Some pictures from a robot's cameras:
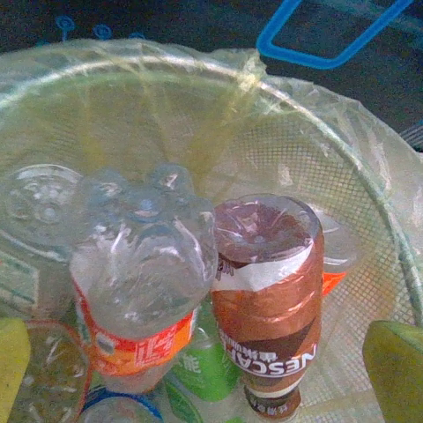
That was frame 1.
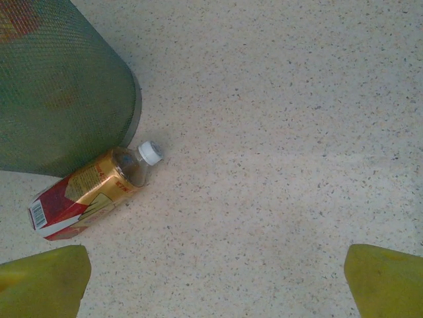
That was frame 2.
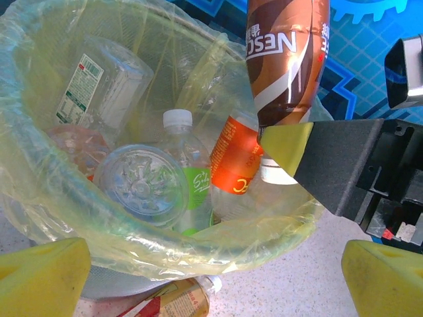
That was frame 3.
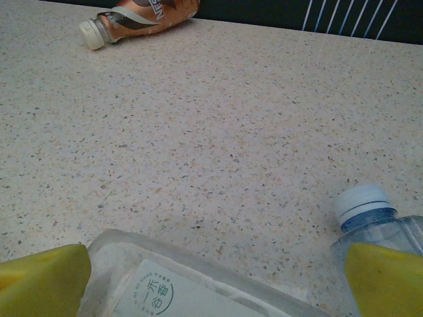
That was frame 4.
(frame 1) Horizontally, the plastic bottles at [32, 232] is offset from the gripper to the left.
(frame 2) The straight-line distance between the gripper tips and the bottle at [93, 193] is 262 mm.
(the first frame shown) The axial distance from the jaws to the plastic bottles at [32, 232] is 72 mm.
